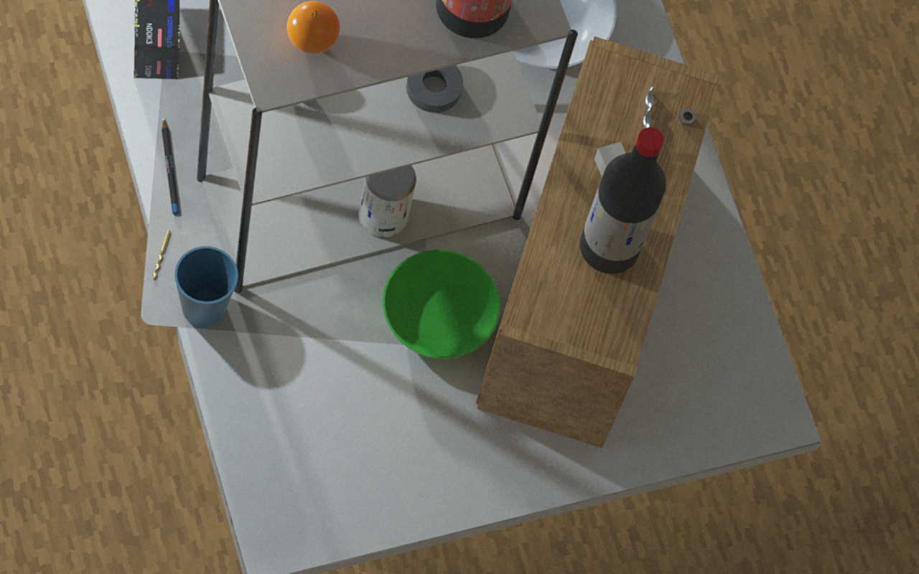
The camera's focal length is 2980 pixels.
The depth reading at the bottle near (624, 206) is 3.52 metres.
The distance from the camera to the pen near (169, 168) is 3.95 metres.
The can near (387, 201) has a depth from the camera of 3.84 metres.
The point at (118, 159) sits 4.78 metres from the camera.
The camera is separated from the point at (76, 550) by 4.51 metres.
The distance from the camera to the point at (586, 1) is 4.11 metres.
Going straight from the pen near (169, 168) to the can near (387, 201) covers 0.31 metres.
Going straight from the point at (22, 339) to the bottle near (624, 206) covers 1.43 metres.
